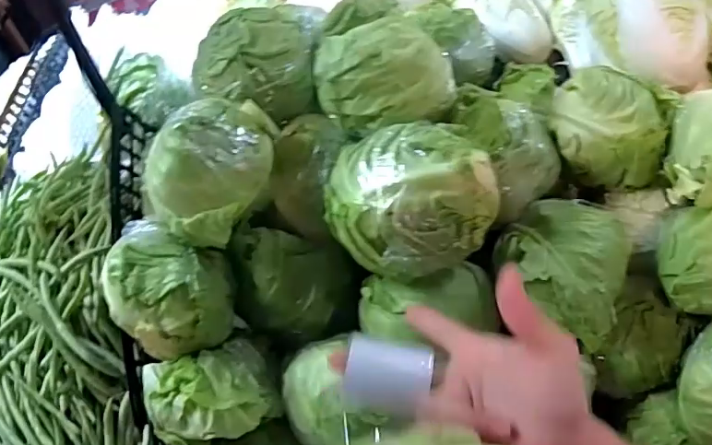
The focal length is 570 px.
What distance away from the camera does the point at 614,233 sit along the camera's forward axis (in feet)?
1.486

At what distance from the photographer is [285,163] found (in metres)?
0.542

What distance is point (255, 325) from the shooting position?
0.551 m

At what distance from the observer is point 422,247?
431 mm

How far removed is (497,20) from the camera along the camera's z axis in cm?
70.2

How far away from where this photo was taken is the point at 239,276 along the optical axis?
525 millimetres

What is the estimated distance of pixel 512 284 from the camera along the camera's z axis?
30.4 centimetres

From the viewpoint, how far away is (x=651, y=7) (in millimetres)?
508

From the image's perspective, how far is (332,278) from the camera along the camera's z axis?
0.520m

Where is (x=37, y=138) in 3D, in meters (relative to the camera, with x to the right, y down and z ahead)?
(-0.571, -0.124, 0.887)
